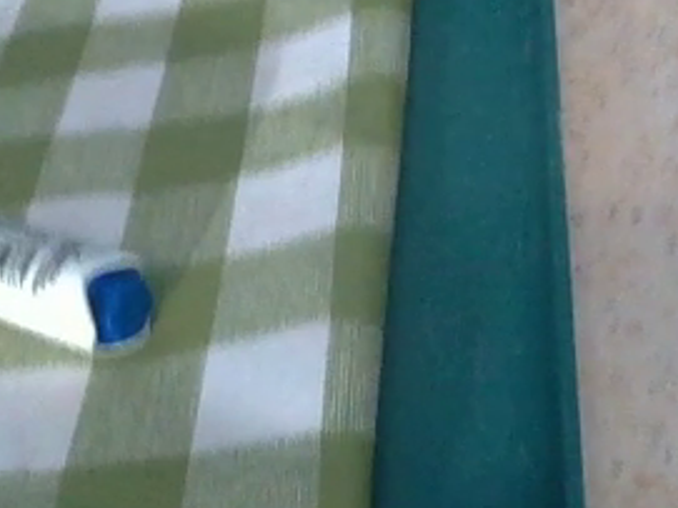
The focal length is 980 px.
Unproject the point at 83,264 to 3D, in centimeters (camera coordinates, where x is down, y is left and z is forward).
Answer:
(0.2, 4.8, 18.4)

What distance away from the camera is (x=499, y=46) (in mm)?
239

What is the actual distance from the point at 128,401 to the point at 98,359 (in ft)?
0.04

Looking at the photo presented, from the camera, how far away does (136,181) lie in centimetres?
22.5

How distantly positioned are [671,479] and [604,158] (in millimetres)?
79

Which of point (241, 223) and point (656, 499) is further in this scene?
point (241, 223)

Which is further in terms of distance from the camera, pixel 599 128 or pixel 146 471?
pixel 599 128

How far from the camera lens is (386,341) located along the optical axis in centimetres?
18.4

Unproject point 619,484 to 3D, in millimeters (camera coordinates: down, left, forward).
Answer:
(39, -47, 163)

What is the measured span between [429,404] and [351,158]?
63 mm

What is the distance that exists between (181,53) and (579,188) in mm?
109

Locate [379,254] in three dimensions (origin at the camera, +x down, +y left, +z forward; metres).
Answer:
(0.000, -0.008, 0.194)

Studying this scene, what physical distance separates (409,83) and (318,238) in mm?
54

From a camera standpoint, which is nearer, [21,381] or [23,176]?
[21,381]

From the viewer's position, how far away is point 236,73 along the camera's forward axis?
246mm

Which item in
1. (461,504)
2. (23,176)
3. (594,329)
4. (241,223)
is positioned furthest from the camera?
(23,176)

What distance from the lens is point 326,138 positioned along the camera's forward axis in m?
0.22

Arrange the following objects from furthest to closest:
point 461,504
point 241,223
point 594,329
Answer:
point 241,223, point 594,329, point 461,504

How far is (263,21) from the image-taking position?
10.14 inches

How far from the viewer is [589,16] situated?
25.0 centimetres

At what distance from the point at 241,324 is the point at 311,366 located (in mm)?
19

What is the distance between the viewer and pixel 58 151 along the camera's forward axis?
0.24 meters

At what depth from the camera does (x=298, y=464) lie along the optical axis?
0.16 meters
